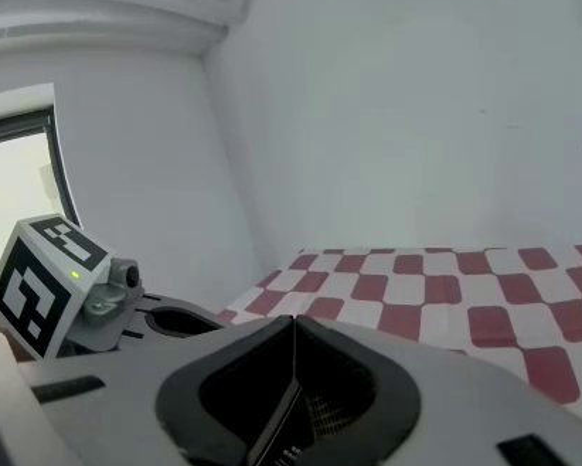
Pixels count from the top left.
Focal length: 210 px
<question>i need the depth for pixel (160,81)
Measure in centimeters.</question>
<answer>Close to 114 centimeters.</answer>
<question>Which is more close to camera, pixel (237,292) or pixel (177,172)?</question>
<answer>The nearer one is pixel (177,172).</answer>
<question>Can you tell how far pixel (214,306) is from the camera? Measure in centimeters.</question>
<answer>150 centimeters from the camera.</answer>
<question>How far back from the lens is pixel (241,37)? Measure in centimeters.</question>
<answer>Its depth is about 110 centimeters.</answer>
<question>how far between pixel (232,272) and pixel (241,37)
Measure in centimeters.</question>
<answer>The distance is about 176 centimeters.</answer>
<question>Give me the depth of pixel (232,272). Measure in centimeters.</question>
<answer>About 166 centimeters.</answer>
